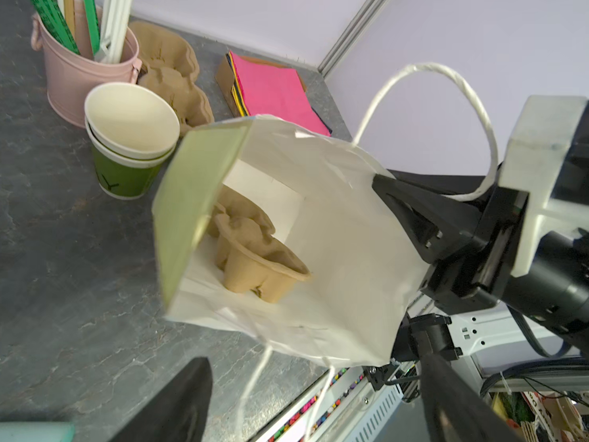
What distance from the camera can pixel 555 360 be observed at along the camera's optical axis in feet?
1.977

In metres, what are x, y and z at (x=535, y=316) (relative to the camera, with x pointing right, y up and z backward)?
(0.161, -0.060, -0.168)

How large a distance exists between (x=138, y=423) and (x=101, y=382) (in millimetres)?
311

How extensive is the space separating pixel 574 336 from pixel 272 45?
0.846m

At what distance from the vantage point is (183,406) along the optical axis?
8.0 cm

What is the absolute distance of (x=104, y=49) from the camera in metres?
0.362

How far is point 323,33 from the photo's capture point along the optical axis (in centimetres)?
80.5

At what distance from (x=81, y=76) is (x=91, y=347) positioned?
295 millimetres

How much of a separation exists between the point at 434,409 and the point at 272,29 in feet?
2.779

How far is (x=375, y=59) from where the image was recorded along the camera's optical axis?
799mm

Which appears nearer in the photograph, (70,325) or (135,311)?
(70,325)

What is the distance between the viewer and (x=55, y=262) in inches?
12.72

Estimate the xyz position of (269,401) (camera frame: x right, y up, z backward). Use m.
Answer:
(-0.035, -0.241, -0.386)

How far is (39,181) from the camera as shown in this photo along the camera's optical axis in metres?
0.345

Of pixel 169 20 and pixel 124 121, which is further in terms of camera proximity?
pixel 169 20

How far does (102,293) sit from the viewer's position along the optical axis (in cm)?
33.4

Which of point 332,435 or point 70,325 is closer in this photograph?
point 70,325
